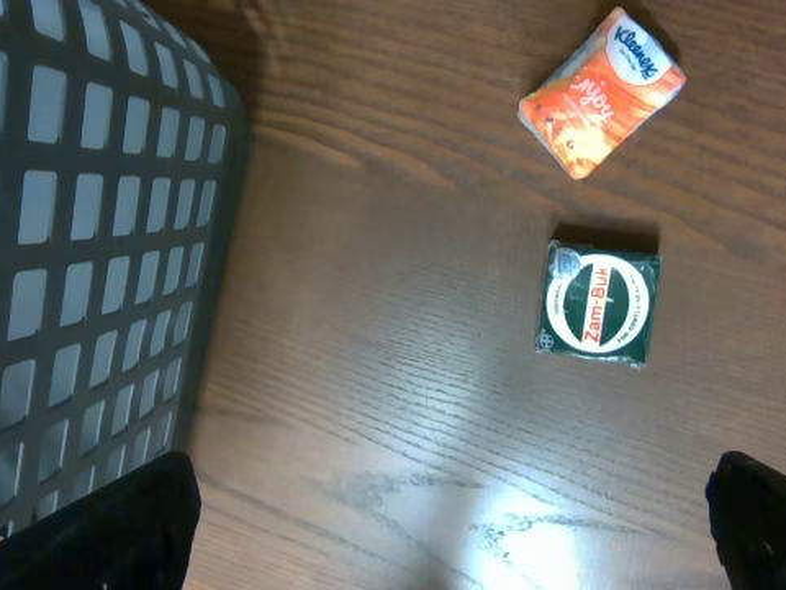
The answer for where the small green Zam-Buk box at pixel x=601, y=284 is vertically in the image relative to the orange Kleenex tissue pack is down.
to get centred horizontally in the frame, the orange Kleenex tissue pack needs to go left.
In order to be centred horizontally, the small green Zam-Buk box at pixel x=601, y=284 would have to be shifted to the left.
